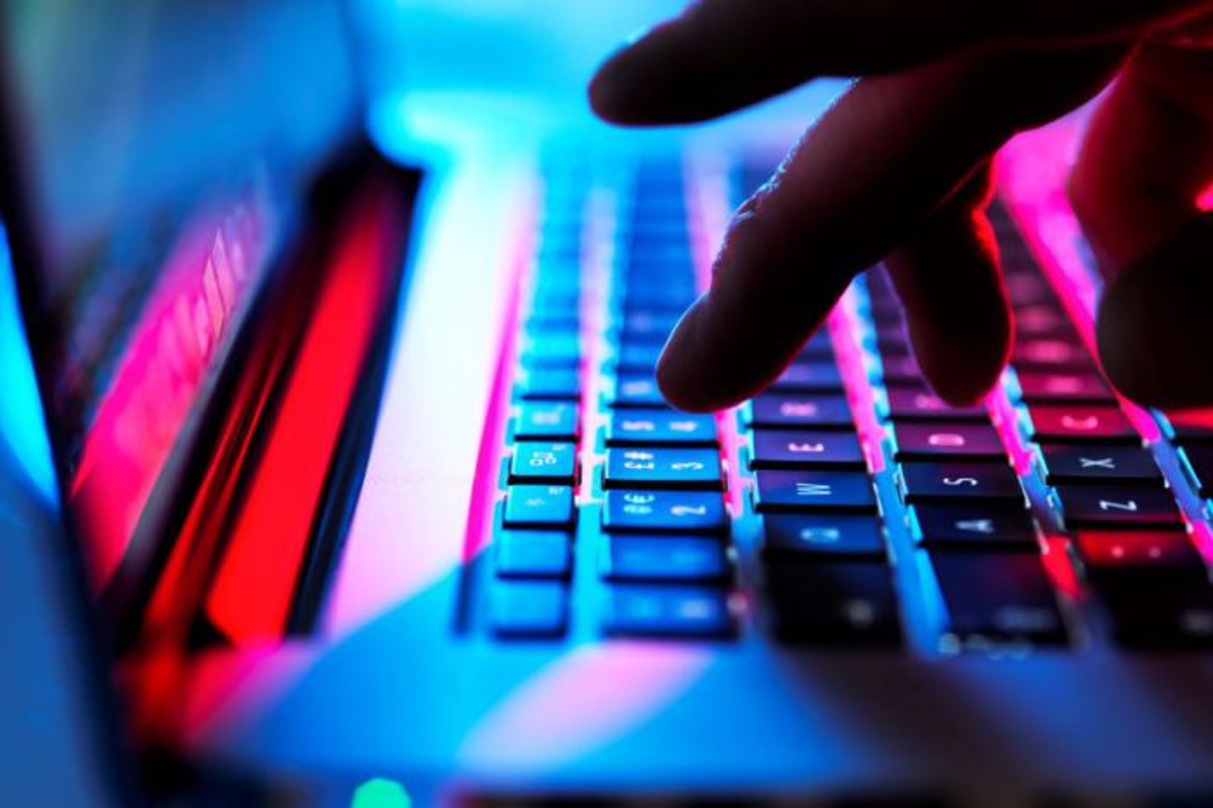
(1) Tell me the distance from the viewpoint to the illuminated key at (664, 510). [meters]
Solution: 0.214 m.
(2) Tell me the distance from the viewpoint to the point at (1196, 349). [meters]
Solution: 0.200 m.
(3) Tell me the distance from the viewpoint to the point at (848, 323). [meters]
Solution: 0.268 m.
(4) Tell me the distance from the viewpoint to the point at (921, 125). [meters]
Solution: 0.195 m.
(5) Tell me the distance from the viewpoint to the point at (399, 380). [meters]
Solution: 0.246 m.
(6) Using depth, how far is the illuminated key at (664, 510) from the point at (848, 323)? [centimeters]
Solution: 6.7 cm.
